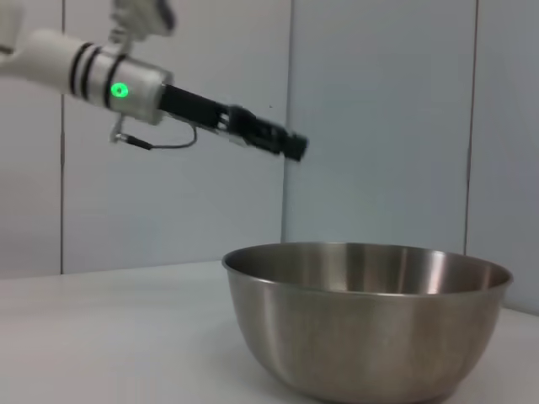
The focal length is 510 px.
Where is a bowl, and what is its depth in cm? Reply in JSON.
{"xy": [366, 328], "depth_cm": 33.0}
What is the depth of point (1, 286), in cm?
70.3
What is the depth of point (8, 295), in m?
0.66
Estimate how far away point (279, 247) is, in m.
0.50
